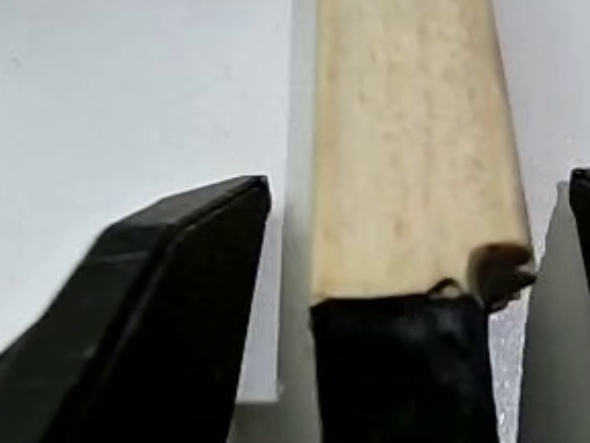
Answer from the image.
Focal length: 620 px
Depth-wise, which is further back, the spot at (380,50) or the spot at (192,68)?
the spot at (192,68)
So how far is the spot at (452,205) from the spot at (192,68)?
79 millimeters
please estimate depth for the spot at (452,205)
70 millimeters
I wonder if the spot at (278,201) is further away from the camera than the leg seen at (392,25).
yes
